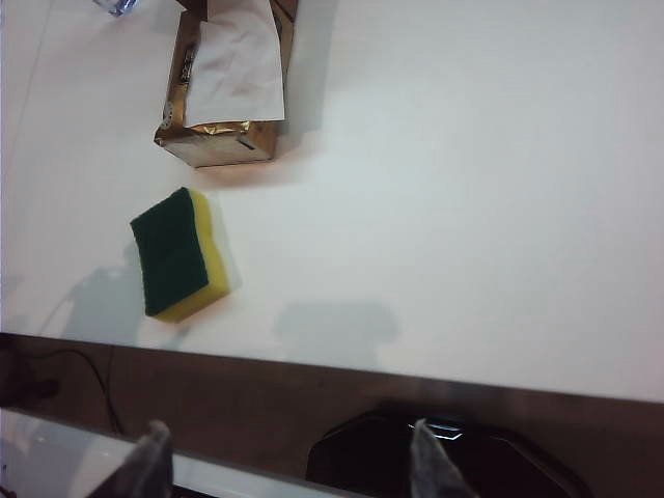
Measure how far the point at (367, 102) and the sponge at pixel (180, 254) are from each other.
Answer: 206 millimeters.
Depth to the point at (190, 87), please.
Answer: 401 millimeters.
The point at (8, 50): how much farther than the sponge at pixel (180, 254)?
Answer: 325 millimeters.
Where along the depth axis is the point at (480, 205), counting from the camera?
Answer: 327 millimeters.
Pick the farther one: the point at (367, 102) or the point at (479, 458).
Answer: The point at (479, 458).
